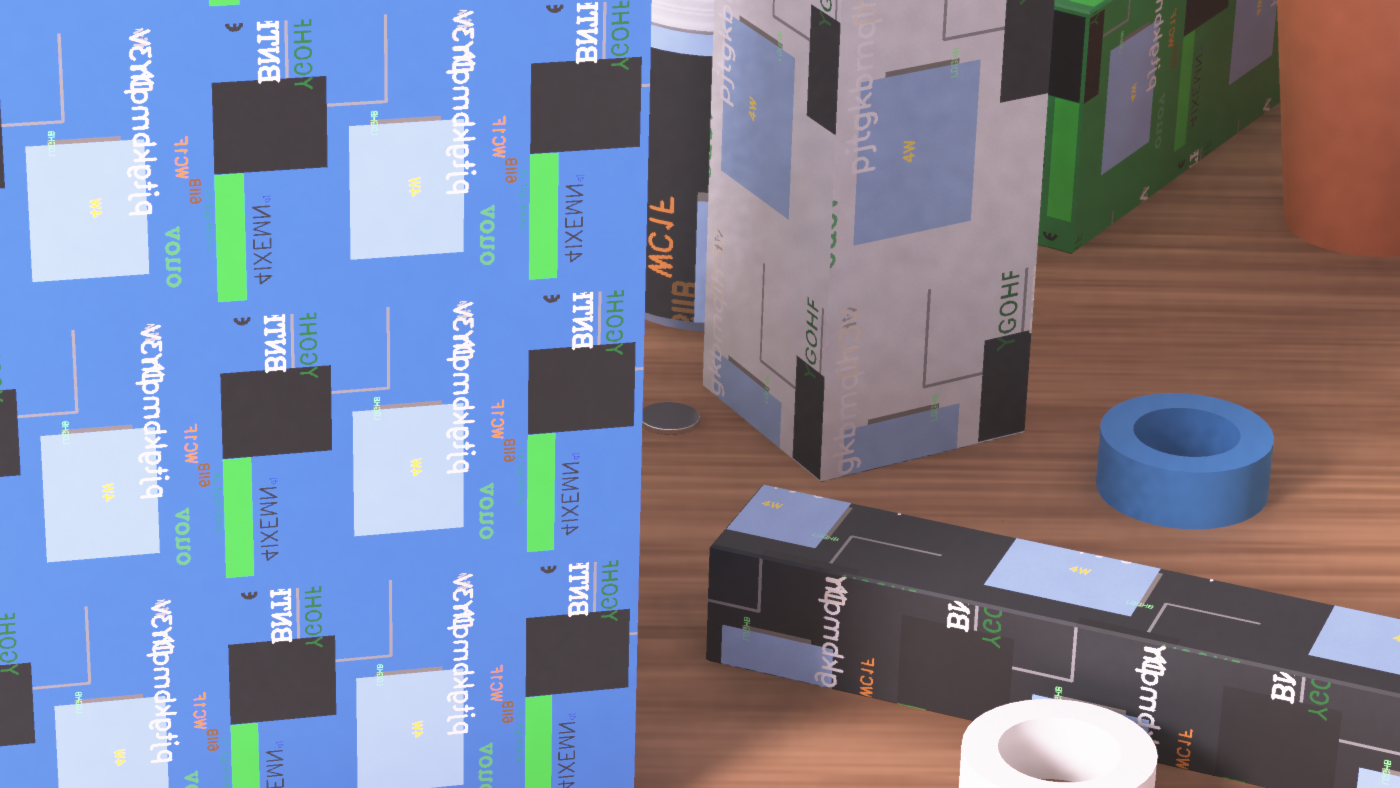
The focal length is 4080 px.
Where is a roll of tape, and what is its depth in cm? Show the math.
Position in the image: (1184, 461)
Edges: (1098, 453), (1270, 469)
Size in pixels = √((1270 − 1098)² + (469 − 453)²) = 173 px
Actual size ≈ 5.1 cm
Depth = focal length × actual size / size in pixels = 4080 × 5.1 / 173 = 120.3 cm
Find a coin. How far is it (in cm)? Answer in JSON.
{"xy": [670, 418], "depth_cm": 125.4}
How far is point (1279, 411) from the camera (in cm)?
127.4
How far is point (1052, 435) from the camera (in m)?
1.256
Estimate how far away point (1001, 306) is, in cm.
123.0
